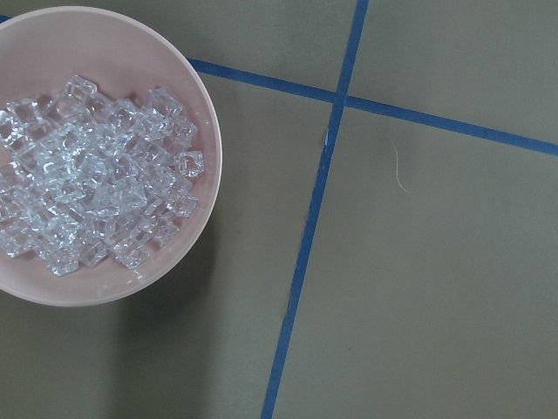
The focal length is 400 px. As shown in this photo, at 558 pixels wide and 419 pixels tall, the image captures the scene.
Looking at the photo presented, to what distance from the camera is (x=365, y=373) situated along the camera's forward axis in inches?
14.58

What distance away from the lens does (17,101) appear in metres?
0.32

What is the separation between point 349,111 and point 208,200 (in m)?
0.17

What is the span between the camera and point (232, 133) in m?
0.37

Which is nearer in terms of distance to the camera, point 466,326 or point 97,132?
point 97,132

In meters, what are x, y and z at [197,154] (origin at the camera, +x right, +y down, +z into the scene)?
(-0.069, -0.045, 0.336)

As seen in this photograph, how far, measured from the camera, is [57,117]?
1.076ft

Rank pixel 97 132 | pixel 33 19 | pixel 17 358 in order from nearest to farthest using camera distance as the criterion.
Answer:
pixel 33 19 → pixel 97 132 → pixel 17 358

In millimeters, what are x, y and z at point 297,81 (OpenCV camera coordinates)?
(16, -115, 367)

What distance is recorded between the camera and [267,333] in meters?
0.37

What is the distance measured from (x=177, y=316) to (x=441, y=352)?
0.24 m

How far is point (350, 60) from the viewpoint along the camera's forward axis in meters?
0.37

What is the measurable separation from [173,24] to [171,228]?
18.6 cm

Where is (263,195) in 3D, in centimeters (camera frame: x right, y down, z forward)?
(-1.5, -1.2, 36.7)

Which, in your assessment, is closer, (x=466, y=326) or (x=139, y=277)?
(x=139, y=277)

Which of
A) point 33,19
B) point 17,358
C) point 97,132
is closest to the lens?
point 33,19

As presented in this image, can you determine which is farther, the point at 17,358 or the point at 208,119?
the point at 17,358

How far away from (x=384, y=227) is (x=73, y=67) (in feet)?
0.97

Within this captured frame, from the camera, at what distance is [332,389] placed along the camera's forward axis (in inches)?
14.55

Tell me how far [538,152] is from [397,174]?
133 mm

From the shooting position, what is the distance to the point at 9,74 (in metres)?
0.30

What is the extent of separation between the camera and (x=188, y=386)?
367 millimetres

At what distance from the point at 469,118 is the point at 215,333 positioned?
305mm
